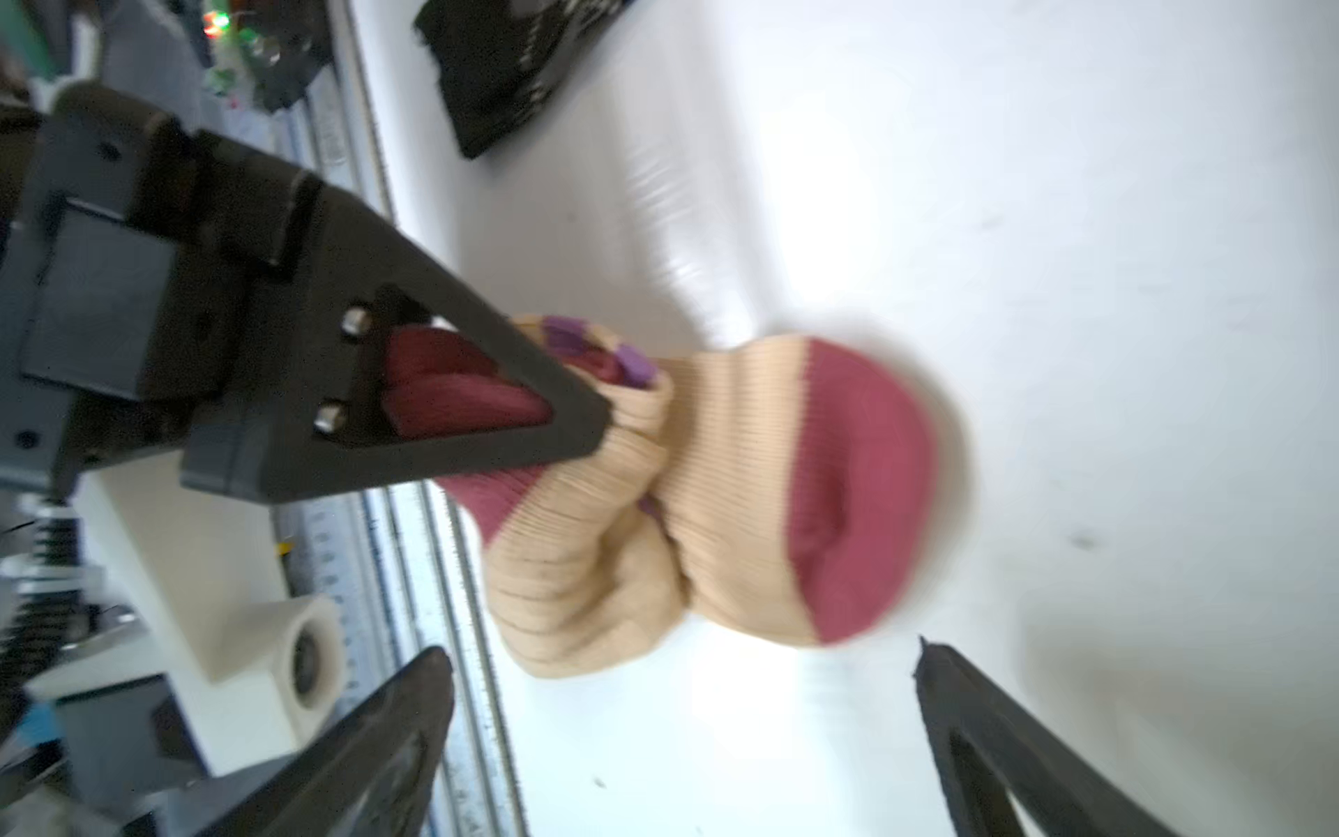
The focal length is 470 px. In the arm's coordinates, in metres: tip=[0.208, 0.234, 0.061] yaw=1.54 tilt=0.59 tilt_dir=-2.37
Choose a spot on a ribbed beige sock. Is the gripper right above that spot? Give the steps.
Ribbed beige sock: pixel (731, 492)
Going straight down, the gripper lands at: (752, 577)
Error right in the image ≈ -0.007 m
Error up in the image ≈ 0.023 m
Image right, in the arm's axes = (cos(yaw), sin(yaw)) = (cos(1.54), sin(1.54)) = (0.031, 1.000)
Image up, in the arm's axes = (-sin(yaw), cos(yaw)) = (-1.000, 0.031)
Move = error right × image right + error up × image up = -0.007 × (0.031, 1.000) + 0.023 × (-1.000, 0.031) = (-0.023, -0.006) m
Target = tip + move = (0.208, 0.234) + (-0.023, -0.006) = (0.185, 0.228) m
Distance to move = √((-0.023)² + (-0.006)²) = 0.024 m
Lined up (within 0.02 m)? 0.024 ≥ 0.02, so no
